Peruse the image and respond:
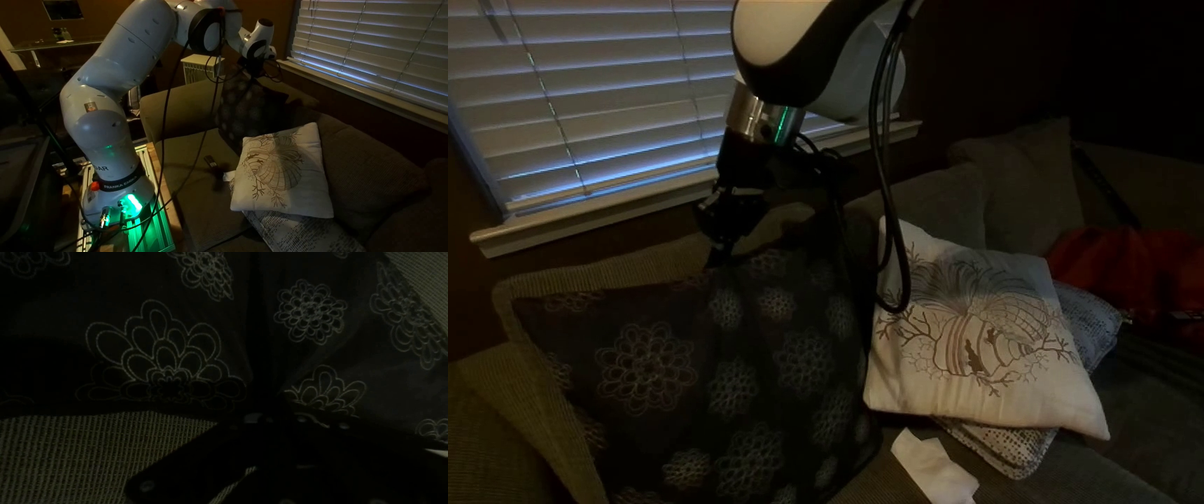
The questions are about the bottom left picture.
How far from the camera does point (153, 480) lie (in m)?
0.087

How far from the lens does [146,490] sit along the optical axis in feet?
0.273
